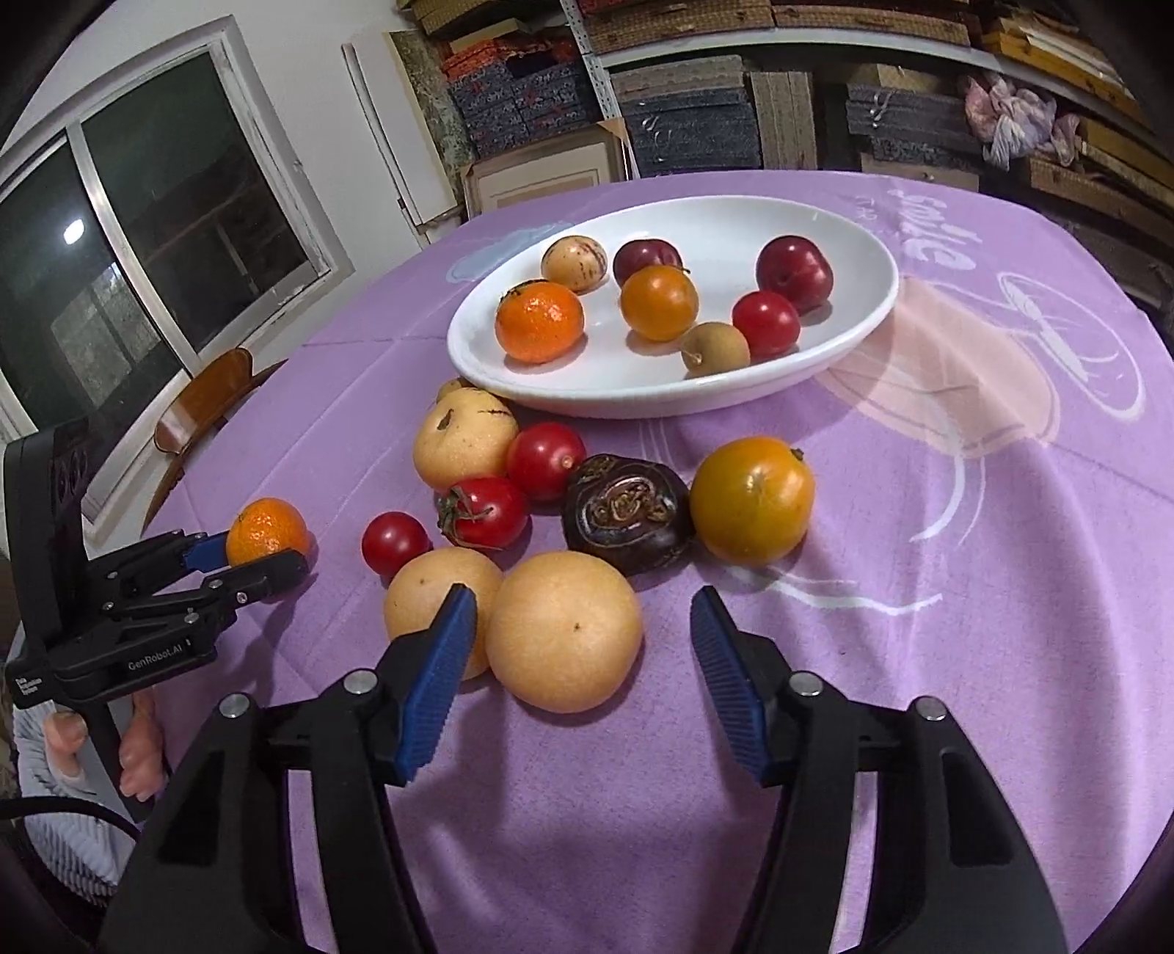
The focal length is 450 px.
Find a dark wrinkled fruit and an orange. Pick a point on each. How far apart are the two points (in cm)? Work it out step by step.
Dark wrinkled fruit: pixel (625, 508), depth ≈ 14.0 cm
Orange: pixel (540, 316), depth ≈ 21.0 cm
Offset in the image plane ≈ 9.6 cm
Depth offset = 21.0 - 14.0 = 7.0 cm
Total distance = sqrt(offset in the image plane^2 + depth offset^2) = sqrt(9.6^2 + 7.0^2) = 11.9 cm
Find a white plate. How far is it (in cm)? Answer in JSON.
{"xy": [613, 376], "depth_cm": 21.0}
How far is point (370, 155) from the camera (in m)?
1.081
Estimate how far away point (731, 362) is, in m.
0.165
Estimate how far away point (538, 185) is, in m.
1.220
